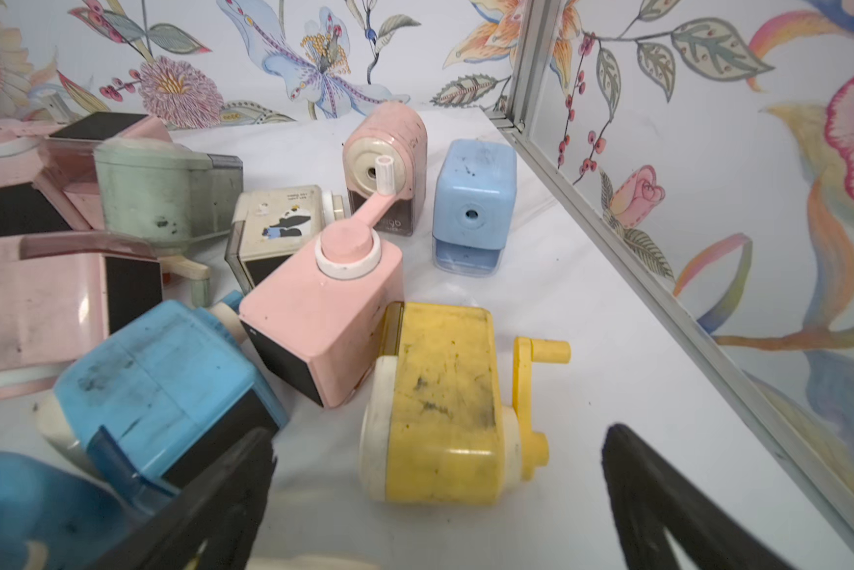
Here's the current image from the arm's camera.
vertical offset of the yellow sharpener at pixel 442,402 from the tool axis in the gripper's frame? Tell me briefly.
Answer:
You'd move 2.6 centimetres down.
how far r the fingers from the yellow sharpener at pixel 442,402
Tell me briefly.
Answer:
It's 4.9 centimetres.
